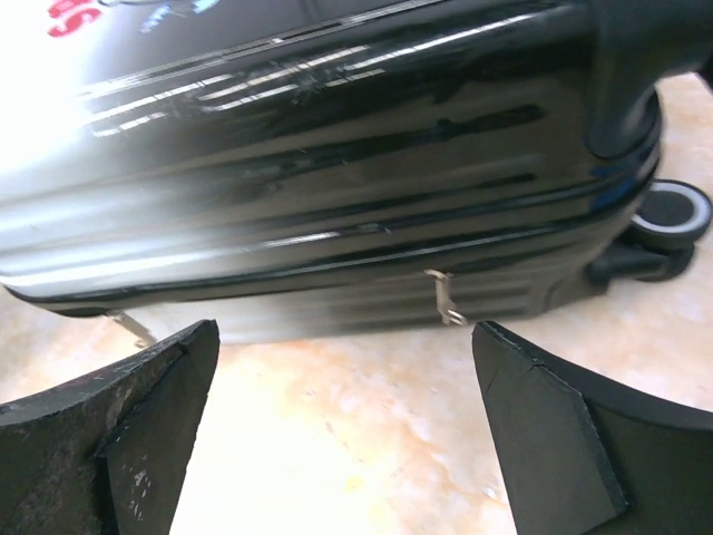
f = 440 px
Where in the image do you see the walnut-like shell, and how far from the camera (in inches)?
No walnut-like shell in view.
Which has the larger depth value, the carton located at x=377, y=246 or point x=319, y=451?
Not visible.
Pick the farther one: point x=135, y=301 or point x=50, y=399.
Point x=135, y=301.
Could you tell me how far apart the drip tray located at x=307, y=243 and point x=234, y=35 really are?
Not in the image.
How far does the black shell located at x=334, y=167 sit from point x=303, y=213?
1.2 in.
